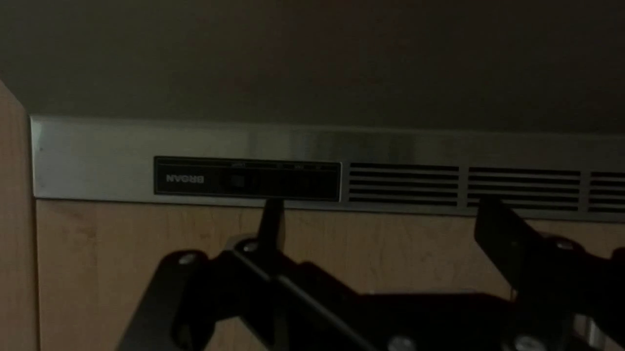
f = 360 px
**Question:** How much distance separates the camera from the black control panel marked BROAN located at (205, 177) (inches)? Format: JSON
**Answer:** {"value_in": 10.8}

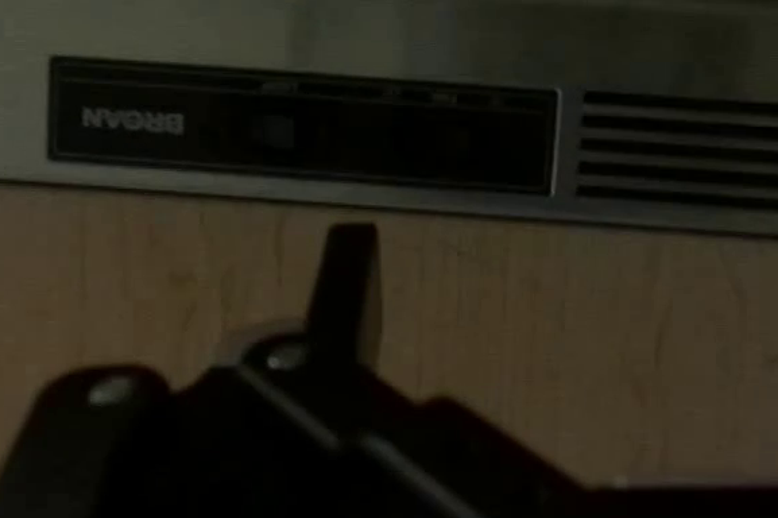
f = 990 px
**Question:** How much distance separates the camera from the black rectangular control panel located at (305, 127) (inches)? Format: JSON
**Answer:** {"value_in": 10.9}

